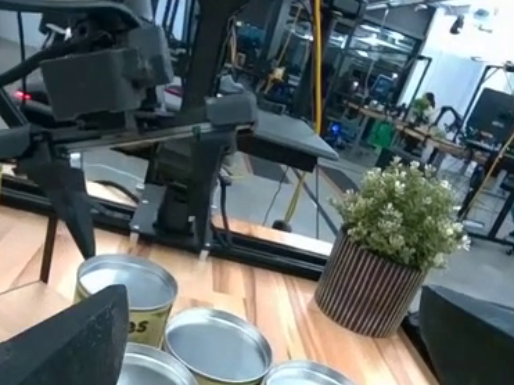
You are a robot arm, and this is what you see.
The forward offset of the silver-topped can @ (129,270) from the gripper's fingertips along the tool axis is 19.0 cm.
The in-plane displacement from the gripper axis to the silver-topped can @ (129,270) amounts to 8.9 cm left and 8.6 cm down.
